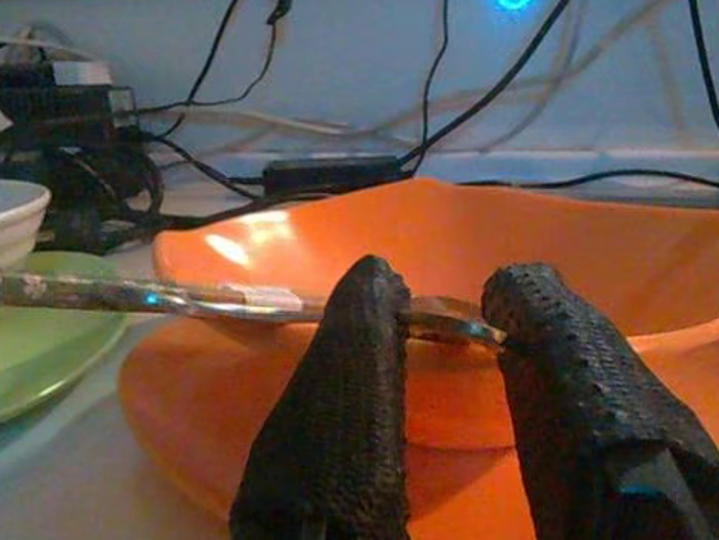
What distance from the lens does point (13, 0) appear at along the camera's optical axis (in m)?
0.61

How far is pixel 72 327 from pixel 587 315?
0.25 meters

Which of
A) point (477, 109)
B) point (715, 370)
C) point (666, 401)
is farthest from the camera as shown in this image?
point (477, 109)

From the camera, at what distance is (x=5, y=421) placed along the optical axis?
21.4 centimetres

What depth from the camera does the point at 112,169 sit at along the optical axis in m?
0.53

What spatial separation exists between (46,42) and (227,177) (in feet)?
0.75

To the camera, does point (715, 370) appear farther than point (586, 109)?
No

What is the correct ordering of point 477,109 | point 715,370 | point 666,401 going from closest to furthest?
point 666,401 → point 715,370 → point 477,109

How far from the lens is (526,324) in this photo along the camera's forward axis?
0.08 m

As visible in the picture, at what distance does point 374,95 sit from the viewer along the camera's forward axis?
1.897 ft

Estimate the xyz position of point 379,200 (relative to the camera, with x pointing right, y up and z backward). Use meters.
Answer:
(0.009, 0.032, -0.289)

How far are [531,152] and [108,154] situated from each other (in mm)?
381

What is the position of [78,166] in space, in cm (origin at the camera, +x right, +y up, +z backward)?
(-21.9, 8.1, -50.0)

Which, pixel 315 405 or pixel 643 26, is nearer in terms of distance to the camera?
pixel 315 405

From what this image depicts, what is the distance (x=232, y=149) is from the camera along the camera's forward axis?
0.61 metres

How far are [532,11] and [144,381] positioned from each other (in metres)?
0.47

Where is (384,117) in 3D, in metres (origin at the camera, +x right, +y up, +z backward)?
(0.023, 0.144, -0.583)

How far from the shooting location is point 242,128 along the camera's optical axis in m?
0.61

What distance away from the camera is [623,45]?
21.08 inches

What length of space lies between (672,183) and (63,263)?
503 mm

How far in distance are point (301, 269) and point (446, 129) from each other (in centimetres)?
32.0

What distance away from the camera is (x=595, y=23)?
53.2cm
